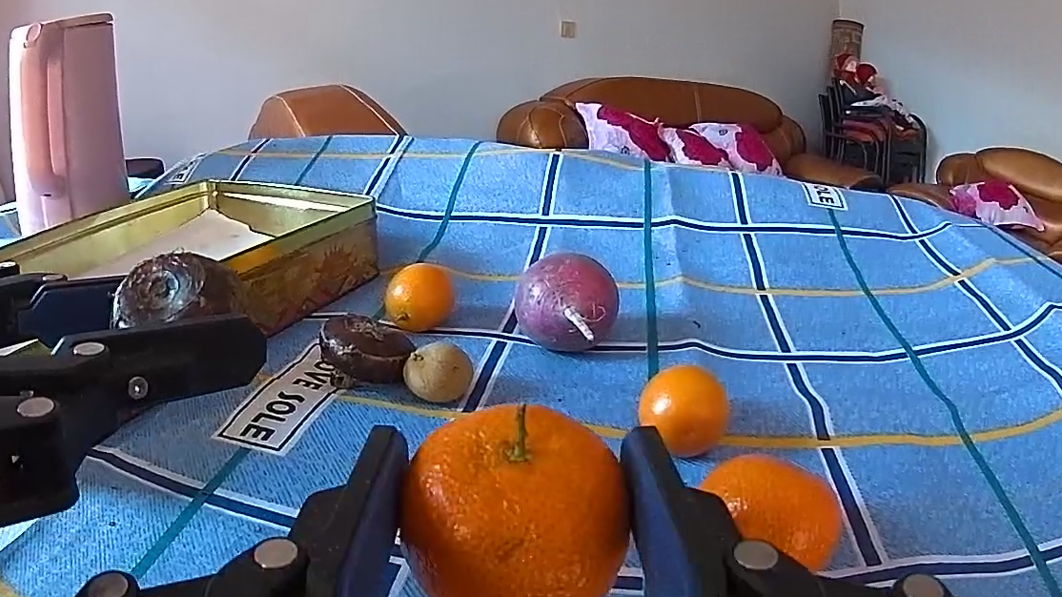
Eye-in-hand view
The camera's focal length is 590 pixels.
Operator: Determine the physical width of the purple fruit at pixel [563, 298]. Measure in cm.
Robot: 5.0 cm
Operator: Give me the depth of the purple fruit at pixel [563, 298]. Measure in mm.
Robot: 273 mm
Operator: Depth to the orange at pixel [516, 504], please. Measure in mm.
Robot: 94 mm
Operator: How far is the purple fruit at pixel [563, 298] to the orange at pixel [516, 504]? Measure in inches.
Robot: 7.2 in
